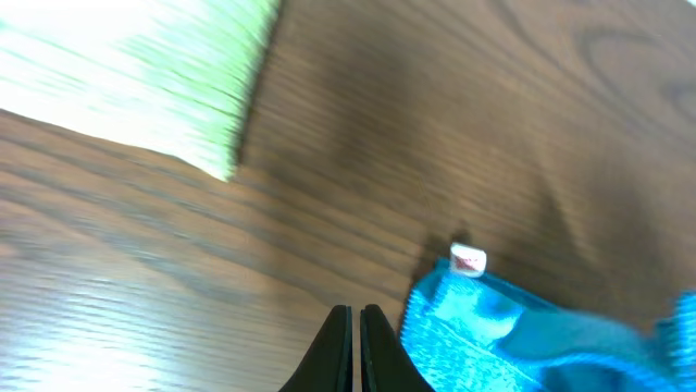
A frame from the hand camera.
I want to know how far the surface at 238,213 is from the camera. Round it.
Roughly 0.18 meters
So how far away from us is the surface at 296,123 in this picture? Round it.
Roughly 0.20 meters
What's the distance from my viewpoint to the surface at 24,143? Round it.
Roughly 0.16 meters
How far back from the lens is the surface at 323,56? Round it.
Roughly 0.21 meters
How far apart are the surface at 24,143 and the surface at 323,56 in real space, point to point? Round it.
Roughly 0.15 meters
Say the depth of the surface at 234,360. Round it.
Roughly 0.18 meters
